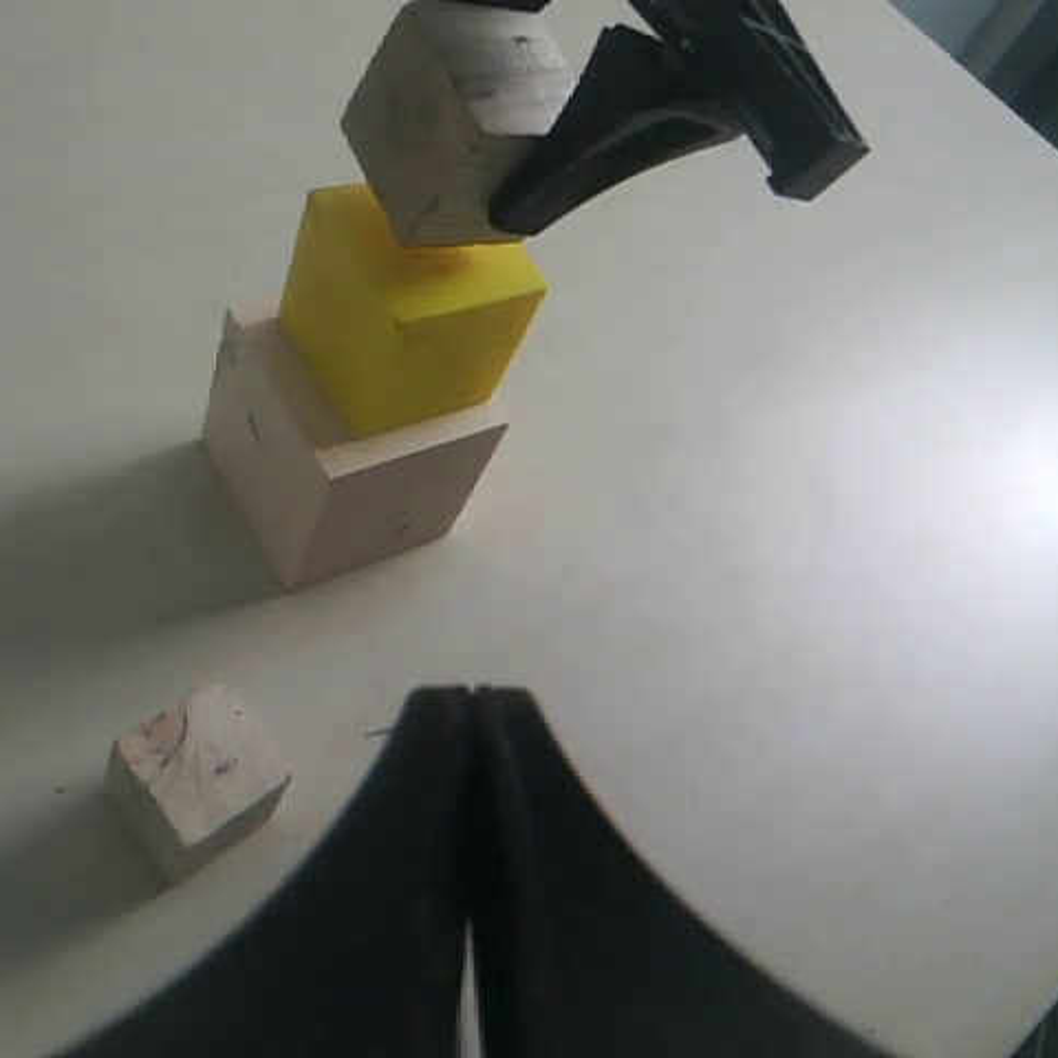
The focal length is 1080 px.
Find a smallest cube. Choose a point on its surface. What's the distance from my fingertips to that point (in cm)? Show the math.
Where the fingertips would meet: pixel (484, 769), depth ≈ 12.0 cm
Smallest cube: pixel (199, 776), depth ≈ 32.9 cm
Forward = object depth − fingertip depth = 32.9 − 12.0 = 20.9 cm
Right of the fingertips ≈ -8.3 cm
Down from the fingertips ≈ 5.8 cm
Total distance = √(forward² + right² + down²) = √(20.9² + (-8.3)² + 5.8²) = 23.2 cm
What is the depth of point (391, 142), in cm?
30.9
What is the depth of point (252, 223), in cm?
53.4
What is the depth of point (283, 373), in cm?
37.7
